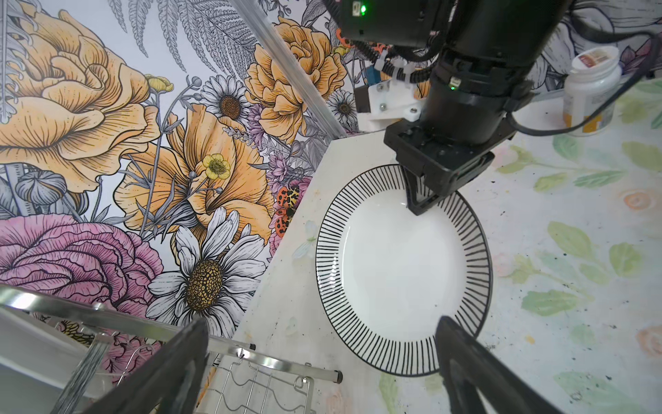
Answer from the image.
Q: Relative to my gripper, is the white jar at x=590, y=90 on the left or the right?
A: right
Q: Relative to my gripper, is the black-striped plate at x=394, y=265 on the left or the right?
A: right
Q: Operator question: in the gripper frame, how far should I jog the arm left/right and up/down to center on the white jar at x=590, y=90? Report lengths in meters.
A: 0.353 m right, then 0.071 m up
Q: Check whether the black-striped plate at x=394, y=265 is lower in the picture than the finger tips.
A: no
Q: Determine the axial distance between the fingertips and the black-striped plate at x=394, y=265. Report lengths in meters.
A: 0.156 m
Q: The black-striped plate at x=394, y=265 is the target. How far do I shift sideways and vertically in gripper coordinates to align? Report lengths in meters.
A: 0.089 m right, then 0.104 m down
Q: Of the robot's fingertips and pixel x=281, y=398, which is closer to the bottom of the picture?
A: pixel x=281, y=398
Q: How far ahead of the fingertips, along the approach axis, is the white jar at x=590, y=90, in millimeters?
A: 264 mm
